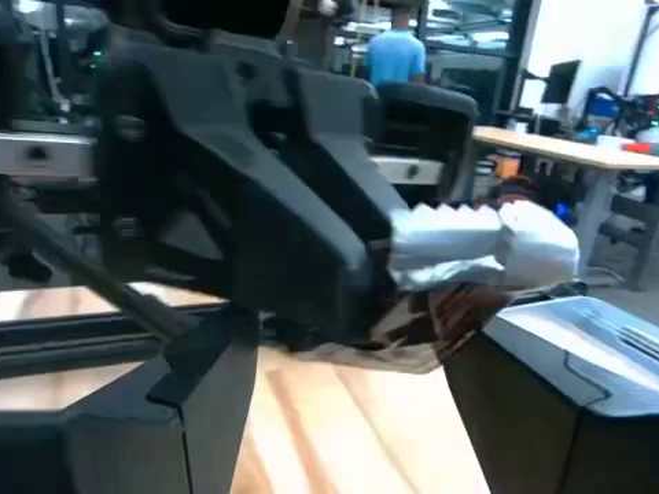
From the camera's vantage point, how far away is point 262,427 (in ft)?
1.218

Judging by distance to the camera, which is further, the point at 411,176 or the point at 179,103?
the point at 411,176

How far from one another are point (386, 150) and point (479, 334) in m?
0.101

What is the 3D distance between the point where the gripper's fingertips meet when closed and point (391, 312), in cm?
3.4

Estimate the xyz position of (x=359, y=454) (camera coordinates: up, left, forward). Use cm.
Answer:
(-16.4, -2.3, 35.4)

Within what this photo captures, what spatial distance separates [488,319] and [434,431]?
0.337 metres

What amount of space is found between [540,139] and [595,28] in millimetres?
1406

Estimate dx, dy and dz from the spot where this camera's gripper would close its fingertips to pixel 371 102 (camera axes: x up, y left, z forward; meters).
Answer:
(0.061, -0.005, 0.024)

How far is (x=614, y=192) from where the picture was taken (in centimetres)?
284.6

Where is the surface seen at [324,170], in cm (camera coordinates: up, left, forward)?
(1.8, 0.1, 10.4)

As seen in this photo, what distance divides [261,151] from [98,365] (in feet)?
1.361

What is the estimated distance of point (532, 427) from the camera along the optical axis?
0.072m

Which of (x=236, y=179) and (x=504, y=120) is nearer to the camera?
(x=236, y=179)

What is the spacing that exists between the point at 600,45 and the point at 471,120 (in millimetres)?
4290

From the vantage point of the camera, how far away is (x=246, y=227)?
0.277ft

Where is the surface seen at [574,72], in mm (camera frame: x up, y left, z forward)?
(1375, -1924, 3525)

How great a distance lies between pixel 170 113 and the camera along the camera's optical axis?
0.303 ft

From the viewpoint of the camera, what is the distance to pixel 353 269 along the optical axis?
0.232ft

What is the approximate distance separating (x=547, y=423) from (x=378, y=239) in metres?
0.040

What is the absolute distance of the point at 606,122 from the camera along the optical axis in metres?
3.337

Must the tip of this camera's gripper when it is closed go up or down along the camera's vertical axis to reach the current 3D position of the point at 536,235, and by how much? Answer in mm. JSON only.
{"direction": "up", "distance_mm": 20}

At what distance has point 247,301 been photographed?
8.8 centimetres

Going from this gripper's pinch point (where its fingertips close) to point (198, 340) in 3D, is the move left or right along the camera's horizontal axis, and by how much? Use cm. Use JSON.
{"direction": "left", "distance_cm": 3.1}

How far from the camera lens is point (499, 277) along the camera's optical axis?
76 mm

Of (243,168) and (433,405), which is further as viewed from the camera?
(433,405)

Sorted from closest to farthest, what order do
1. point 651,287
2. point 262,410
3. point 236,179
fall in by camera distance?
point 236,179 → point 262,410 → point 651,287

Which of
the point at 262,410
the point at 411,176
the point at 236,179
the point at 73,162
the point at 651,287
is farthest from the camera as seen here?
the point at 651,287
